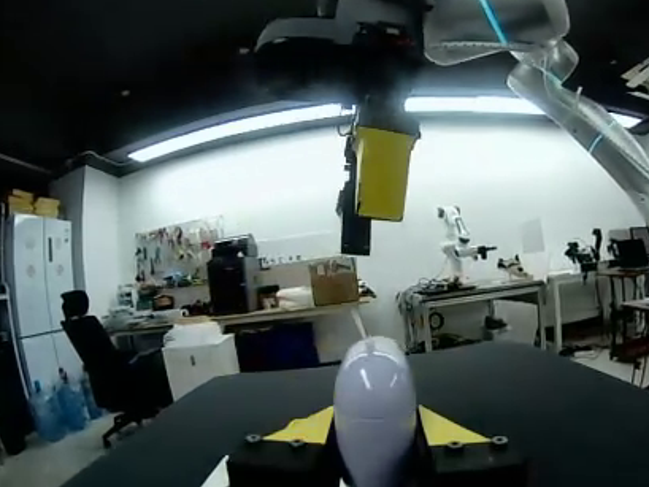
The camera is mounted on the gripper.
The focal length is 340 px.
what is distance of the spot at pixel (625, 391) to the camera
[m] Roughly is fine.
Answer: 0.25 metres
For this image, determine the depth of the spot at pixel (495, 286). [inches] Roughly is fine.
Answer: 83 inches
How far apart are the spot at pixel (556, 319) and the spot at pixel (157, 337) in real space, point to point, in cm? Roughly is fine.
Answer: 396 centimetres
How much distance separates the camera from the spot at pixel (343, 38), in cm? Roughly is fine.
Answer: 18 centimetres
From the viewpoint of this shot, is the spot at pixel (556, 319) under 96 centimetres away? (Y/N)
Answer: N
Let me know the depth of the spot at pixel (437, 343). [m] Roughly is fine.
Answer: 2.61 metres
